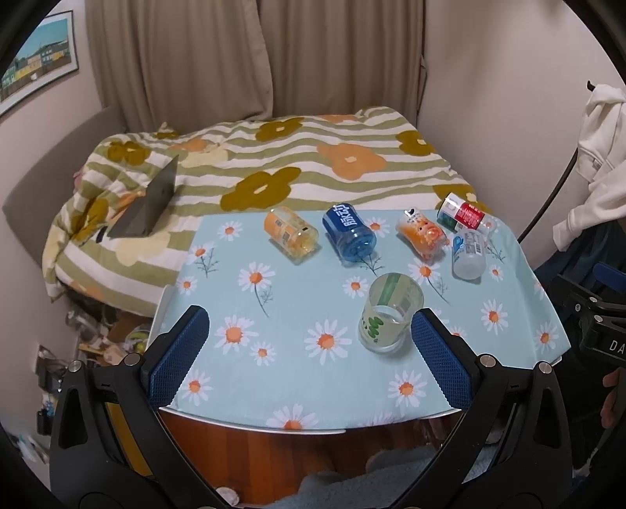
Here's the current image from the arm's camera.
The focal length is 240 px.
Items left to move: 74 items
Q1. how far away is the table at (509, 251) from the object at (349, 232)
Tell me briefly.
A1. 36.7 cm

Q2. What gripper opening do I need for the object at (349, 232)? Tell me briefly.
A2. Probably around 6.3 cm.

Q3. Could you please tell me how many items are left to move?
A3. There are 74 items left to move.

Q4. How long is the object at (349, 232) please? Tell me briefly.
A4. 10.7 cm or so.

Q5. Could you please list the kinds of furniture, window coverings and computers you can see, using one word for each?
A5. bed, table, curtains, laptop

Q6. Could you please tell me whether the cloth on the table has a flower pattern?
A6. Yes, the tablecloth is decorated with daisies.

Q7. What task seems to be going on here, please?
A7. The gripper seems to be getting ready to pick up or move one of the items on the table.

